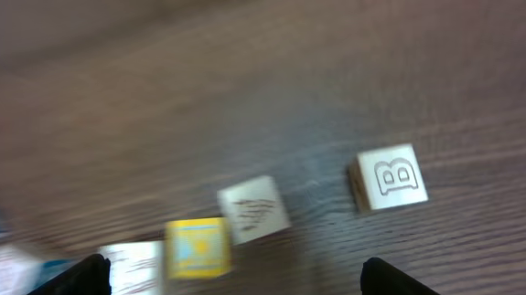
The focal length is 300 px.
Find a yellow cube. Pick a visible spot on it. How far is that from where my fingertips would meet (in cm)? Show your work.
Where the fingertips would meet: pixel (242, 271), depth ≈ 9.5 cm
Yellow cube: pixel (198, 247), depth ≈ 16.4 cm
Forward = object depth - fingertip depth = 16.4 - 9.5 = 6.9 cm
Right of the fingertips ≈ -2.5 cm
Down from the fingertips ≈ 1.2 cm
Distance = √(forward² + right² + down²) = √(6.9² + (-2.5)² + 1.2²) = 7.4 cm
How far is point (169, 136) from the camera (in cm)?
21.5
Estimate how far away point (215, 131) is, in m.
0.211
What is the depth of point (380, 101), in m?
0.199
